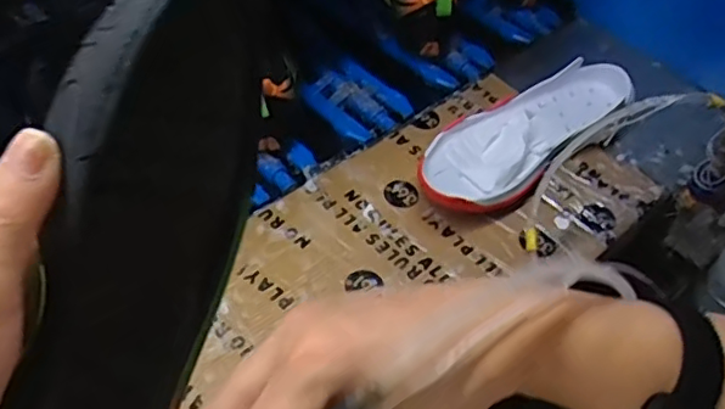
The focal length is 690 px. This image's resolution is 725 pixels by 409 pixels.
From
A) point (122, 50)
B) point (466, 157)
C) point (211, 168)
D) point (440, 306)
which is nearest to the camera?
point (122, 50)

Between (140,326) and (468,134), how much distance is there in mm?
425

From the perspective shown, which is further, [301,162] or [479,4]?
[479,4]

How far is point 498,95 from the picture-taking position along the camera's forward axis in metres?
0.73

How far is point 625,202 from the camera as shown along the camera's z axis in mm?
656

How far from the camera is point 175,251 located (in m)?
0.31

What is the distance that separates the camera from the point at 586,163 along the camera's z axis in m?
0.68

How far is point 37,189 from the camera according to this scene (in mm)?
238

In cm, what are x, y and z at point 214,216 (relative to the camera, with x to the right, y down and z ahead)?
(-6.8, 0.5, 32.0)

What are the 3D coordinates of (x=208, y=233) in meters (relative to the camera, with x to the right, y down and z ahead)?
(-0.071, 0.013, 0.322)

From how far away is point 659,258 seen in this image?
2.327ft

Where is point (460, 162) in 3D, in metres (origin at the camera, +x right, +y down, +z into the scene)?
(0.092, -0.039, 0.649)

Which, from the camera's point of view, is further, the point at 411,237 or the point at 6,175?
the point at 411,237

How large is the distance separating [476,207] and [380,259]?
9.7 cm

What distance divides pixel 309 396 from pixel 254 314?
0.32 m

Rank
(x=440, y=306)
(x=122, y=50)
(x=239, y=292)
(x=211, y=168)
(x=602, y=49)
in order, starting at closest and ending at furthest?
(x=122, y=50), (x=440, y=306), (x=211, y=168), (x=239, y=292), (x=602, y=49)

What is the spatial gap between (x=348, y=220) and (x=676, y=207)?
1.050ft

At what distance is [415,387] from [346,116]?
529 millimetres

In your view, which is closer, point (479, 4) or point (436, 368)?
point (436, 368)

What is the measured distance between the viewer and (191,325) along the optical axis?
1.082 feet

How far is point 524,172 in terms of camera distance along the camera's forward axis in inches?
25.75

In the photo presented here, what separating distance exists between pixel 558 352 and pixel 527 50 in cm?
61.0

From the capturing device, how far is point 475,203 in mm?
610
